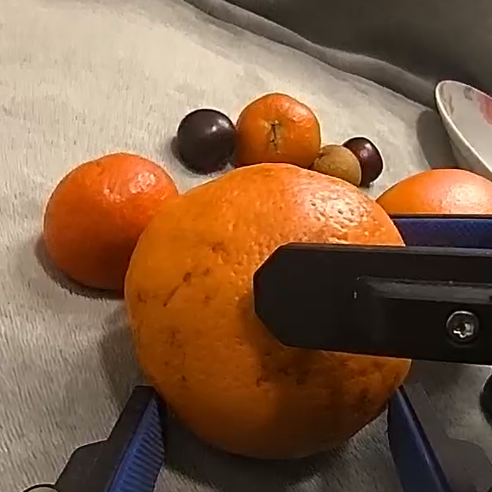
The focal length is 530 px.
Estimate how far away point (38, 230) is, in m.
0.147
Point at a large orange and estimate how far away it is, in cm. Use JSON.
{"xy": [434, 191], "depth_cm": 18.2}
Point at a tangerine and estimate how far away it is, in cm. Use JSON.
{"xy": [106, 203], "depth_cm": 13.0}
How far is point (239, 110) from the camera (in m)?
0.251
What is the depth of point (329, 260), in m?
0.088
